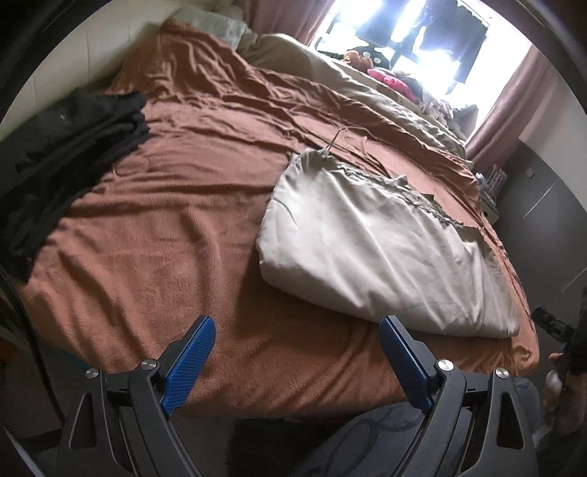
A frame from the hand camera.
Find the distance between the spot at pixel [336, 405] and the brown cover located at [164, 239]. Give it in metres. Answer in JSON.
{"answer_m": 0.236}

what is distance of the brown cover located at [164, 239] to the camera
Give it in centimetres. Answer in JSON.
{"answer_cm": 20.5}

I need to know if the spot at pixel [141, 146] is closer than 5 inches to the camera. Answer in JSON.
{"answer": false}

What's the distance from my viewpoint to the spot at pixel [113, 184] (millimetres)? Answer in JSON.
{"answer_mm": 220}

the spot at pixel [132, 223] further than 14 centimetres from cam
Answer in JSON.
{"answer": true}

